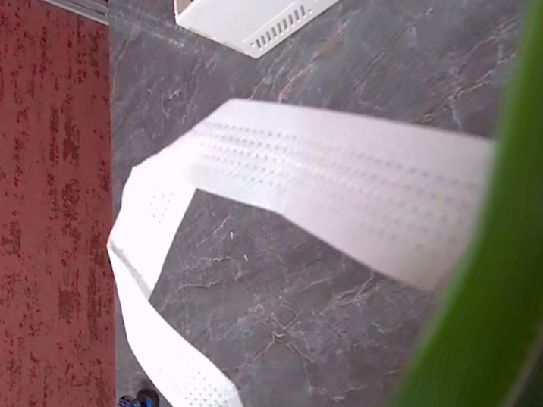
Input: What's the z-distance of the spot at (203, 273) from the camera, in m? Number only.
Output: 0.497
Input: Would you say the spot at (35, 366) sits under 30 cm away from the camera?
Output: no
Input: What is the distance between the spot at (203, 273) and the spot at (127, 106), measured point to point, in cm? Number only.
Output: 26.2
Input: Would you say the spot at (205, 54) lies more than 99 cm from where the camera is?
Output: no
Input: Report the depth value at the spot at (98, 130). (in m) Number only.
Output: 0.736
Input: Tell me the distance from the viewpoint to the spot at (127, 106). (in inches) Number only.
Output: 25.6
